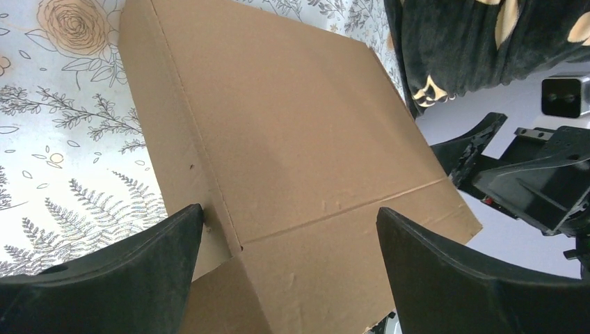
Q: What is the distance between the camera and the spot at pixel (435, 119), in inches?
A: Approx. 31.2 inches
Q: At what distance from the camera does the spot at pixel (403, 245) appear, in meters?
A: Approx. 0.111 meters
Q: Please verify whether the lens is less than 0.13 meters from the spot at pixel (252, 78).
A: No
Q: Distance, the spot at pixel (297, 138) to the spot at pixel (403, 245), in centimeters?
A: Approx. 9.7 centimeters
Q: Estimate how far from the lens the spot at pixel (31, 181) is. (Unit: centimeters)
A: Approx. 20.4 centimeters
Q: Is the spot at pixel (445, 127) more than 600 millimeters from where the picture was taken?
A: Yes
